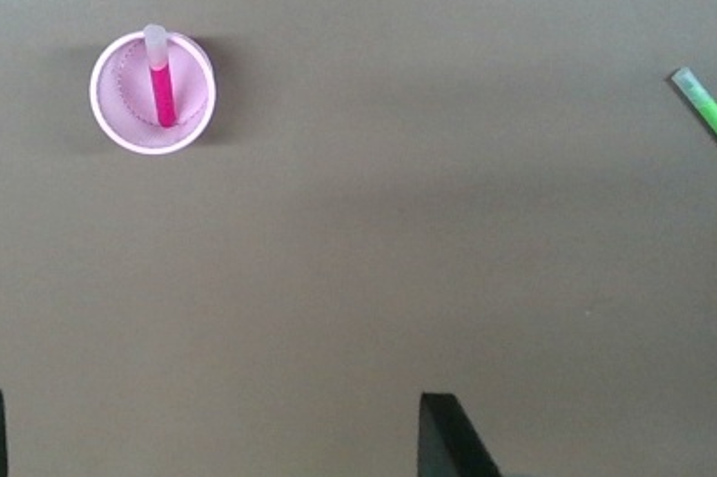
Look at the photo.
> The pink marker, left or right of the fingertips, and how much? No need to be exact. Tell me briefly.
About 0.06 meters left, I think.
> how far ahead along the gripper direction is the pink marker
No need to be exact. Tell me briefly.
0.33 meters forward.
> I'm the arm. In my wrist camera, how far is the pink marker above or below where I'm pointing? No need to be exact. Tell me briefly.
A correction of 0.13 meters up.
